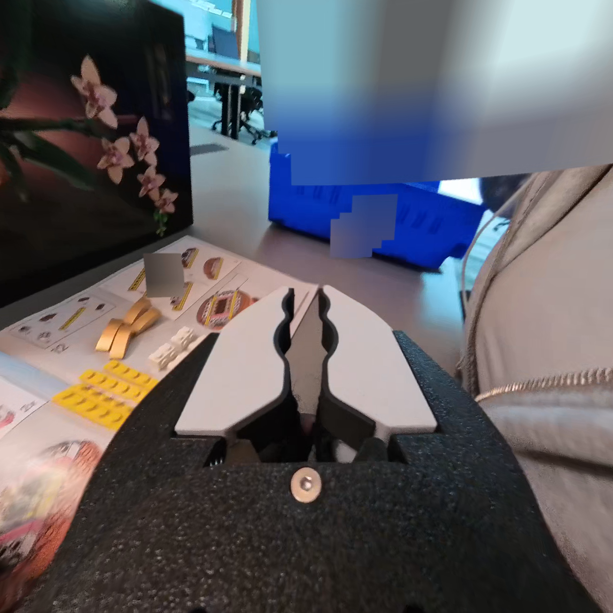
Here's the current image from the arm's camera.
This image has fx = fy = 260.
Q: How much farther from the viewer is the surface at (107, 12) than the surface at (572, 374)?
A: 4.8 centimetres
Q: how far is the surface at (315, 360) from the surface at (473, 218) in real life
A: 27.4 centimetres
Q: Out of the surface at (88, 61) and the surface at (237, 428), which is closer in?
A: the surface at (237, 428)
